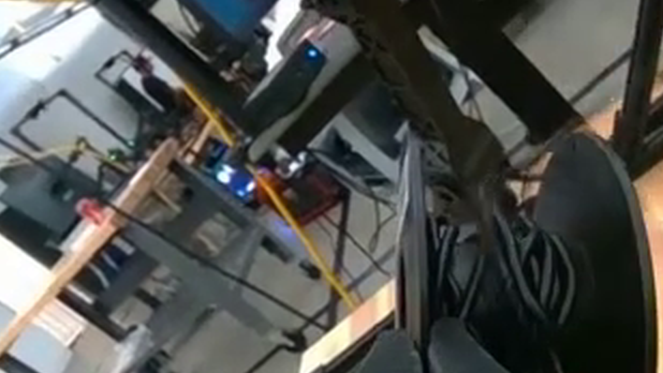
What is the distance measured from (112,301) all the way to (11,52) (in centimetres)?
244.1

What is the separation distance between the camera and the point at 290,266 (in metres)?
3.54

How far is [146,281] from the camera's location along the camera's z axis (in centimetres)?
359.0

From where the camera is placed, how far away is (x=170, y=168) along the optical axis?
3.47 m

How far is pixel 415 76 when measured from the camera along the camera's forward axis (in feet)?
2.05

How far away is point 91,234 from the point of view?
3.00m

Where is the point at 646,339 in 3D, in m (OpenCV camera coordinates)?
(0.059, 0.029, 0.125)

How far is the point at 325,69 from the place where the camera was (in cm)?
110.9

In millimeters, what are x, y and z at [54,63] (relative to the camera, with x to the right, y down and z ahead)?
(-1969, -872, 5113)

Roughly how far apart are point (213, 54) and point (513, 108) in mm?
498

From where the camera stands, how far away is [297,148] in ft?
3.75

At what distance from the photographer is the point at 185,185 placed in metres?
3.51

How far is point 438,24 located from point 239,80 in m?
0.34

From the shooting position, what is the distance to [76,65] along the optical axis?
5139 mm

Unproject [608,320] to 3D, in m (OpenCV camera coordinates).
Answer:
(0.055, 0.026, 0.133)
